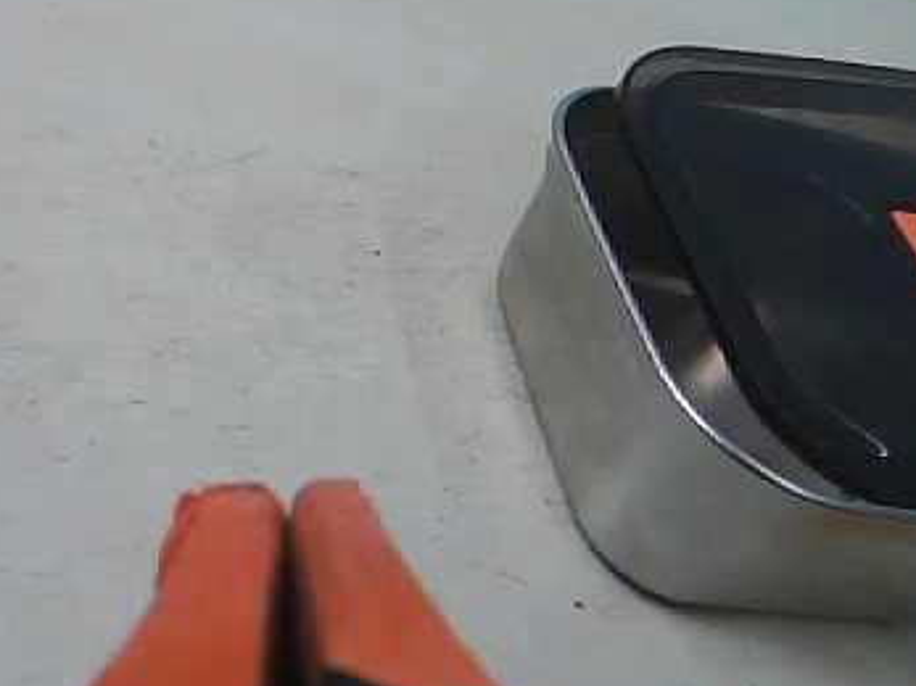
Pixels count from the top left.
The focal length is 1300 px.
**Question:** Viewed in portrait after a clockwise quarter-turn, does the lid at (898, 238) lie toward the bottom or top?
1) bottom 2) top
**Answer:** 1

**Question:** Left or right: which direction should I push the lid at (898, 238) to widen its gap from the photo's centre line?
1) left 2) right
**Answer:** 2

